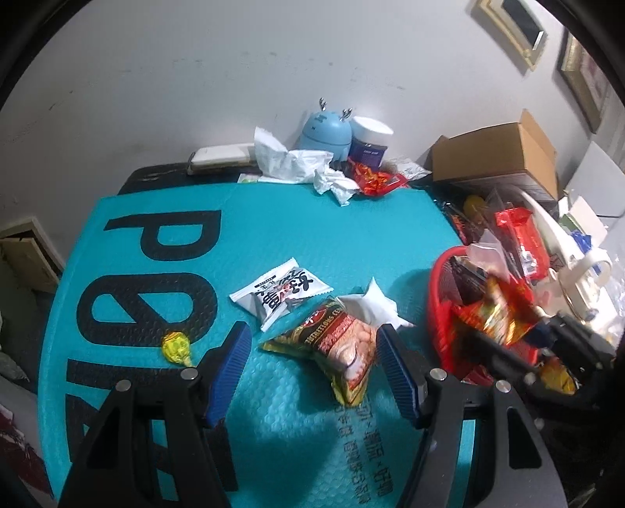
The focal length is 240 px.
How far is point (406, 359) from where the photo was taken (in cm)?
8.4

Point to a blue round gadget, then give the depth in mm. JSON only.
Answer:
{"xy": [324, 133], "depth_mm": 329}

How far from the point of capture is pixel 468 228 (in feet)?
1.226

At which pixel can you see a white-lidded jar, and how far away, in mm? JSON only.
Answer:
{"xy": [369, 139], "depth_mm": 354}

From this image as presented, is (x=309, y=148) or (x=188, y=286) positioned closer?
(x=188, y=286)

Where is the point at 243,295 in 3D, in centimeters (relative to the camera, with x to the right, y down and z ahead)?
(-6.2, 2.8, 21.3)

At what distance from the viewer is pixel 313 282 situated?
217mm

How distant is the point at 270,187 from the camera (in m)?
0.337

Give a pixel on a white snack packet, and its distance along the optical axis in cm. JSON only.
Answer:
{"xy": [281, 293], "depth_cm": 20.1}

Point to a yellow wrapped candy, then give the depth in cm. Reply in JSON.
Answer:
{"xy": [177, 347], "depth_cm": 16.2}

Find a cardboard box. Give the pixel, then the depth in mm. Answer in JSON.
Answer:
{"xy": [504, 156], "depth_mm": 271}

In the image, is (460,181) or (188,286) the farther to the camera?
(460,181)

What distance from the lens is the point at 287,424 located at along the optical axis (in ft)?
0.527

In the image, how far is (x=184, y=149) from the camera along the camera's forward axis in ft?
1.176

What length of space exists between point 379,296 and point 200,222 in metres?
0.224

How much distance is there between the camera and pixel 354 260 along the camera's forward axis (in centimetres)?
28.3

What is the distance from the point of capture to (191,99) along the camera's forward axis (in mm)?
290

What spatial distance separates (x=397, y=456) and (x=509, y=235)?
0.373 meters

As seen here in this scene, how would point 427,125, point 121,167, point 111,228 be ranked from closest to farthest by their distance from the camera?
1. point 111,228
2. point 121,167
3. point 427,125

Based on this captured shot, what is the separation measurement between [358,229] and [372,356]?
0.192 meters

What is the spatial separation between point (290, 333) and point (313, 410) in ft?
0.231

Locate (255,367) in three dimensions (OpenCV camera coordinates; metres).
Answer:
(-0.047, 0.087, 0.186)

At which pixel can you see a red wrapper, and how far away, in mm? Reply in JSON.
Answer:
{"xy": [375, 178], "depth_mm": 357}
